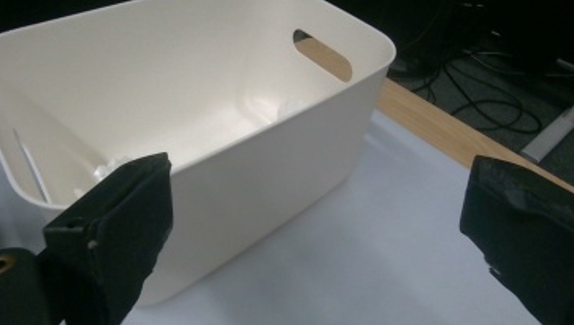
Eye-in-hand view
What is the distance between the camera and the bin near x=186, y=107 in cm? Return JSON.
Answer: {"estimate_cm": 37.3}
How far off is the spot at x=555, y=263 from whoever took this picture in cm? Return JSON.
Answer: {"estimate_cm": 6.3}
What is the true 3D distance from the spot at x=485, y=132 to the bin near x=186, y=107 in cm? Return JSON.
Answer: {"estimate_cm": 136.4}
